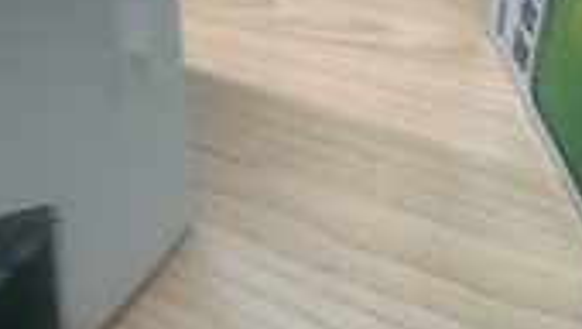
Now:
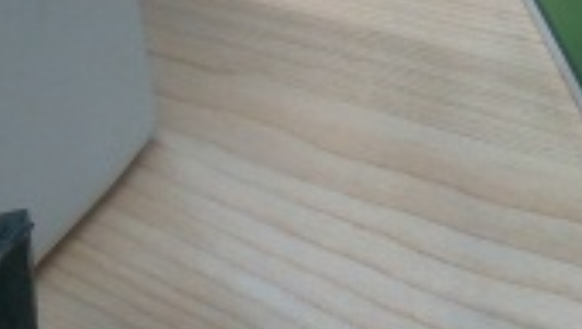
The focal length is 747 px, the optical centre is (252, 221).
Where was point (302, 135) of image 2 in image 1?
[326, 228]
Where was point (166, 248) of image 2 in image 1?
out of view
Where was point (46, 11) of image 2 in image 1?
[115, 124]
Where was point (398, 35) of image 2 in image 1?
[411, 135]
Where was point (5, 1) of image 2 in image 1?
[84, 118]
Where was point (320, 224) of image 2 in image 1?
[344, 315]
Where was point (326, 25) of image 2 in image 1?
[345, 122]
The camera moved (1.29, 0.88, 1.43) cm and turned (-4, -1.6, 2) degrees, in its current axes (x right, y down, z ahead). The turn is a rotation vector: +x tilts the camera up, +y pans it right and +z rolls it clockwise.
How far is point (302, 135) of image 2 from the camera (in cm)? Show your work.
In image 1: (326, 228)
Lens distortion: small
Corrected for the turn = (326, 228) rotated by (4, 1.6, -2) degrees = (347, 173)
Parallax in x = 347 - 302 = 45 px
Pixels from centre = 347 - 252 = 95 px
Depth = (focal length × move right - pixels from centre × move ahead) / parallax = (747 × 1.29 - 95 × 1.43) / 45 = (963.63 - 135.85) / 45 = 827.78 / 45 = 18.4 cm
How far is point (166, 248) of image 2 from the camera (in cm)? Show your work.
In image 1: out of view, so can't triangulate
Estimated depth ≈ 16.6 cm
